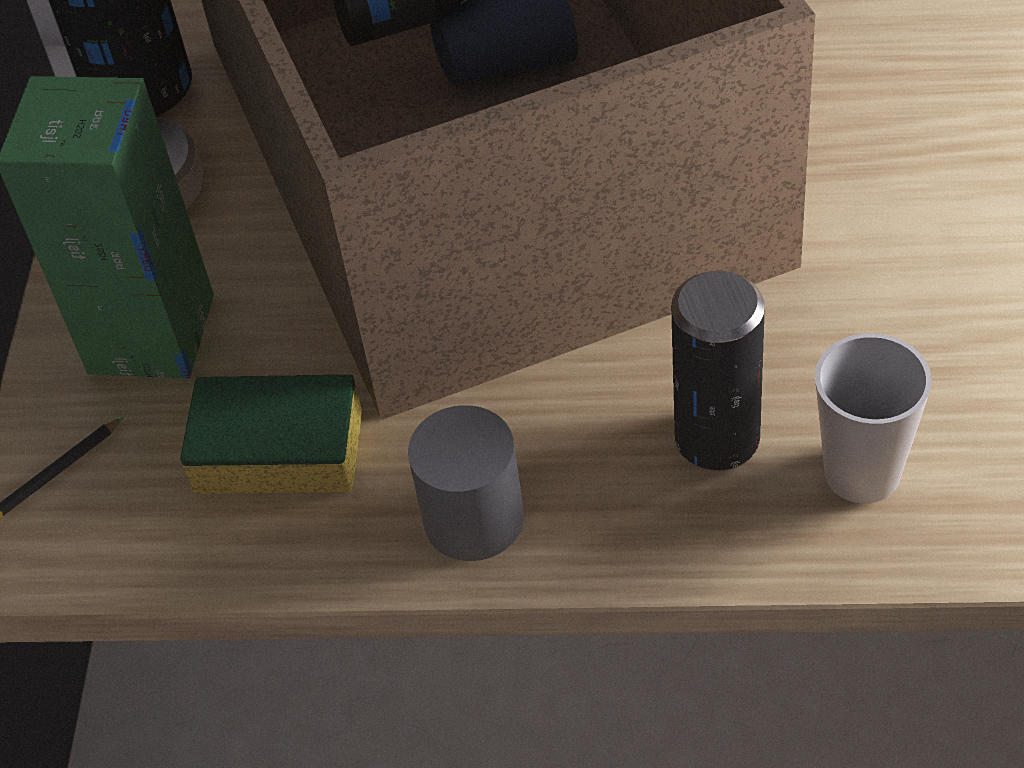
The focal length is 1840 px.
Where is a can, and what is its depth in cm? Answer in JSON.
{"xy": [717, 369], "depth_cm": 105.2}
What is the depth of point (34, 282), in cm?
128.4
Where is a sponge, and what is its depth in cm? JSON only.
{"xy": [272, 434], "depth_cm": 113.6}
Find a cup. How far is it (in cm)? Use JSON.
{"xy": [869, 392], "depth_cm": 110.3}
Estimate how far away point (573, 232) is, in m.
1.119
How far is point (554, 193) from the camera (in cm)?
108.7
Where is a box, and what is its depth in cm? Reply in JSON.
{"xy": [108, 224], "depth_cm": 110.2}
